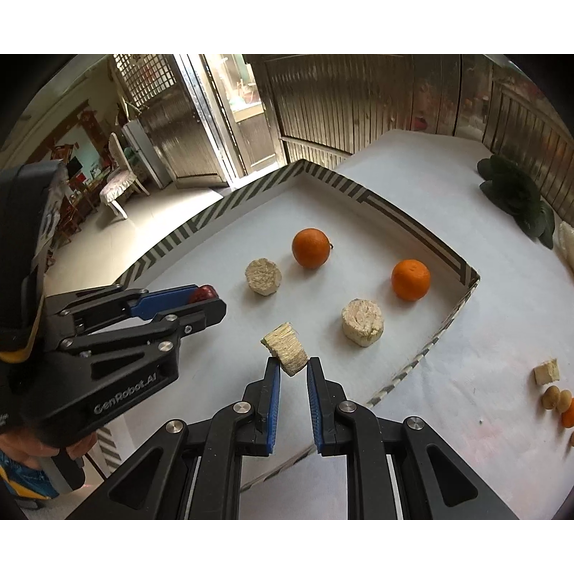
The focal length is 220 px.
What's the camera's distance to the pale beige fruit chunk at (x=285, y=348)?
approximately 11.4cm
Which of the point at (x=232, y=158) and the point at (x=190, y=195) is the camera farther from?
the point at (x=190, y=195)
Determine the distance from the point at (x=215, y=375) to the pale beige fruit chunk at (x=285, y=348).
approximately 7.7cm
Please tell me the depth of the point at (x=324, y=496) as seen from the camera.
approximately 10.8cm
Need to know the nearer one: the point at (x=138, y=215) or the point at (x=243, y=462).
the point at (x=243, y=462)
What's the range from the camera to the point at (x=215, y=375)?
approximately 15.9cm
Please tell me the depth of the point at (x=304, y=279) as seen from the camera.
approximately 18.2cm
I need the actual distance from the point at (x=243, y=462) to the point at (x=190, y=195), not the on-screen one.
approximately 220.6cm
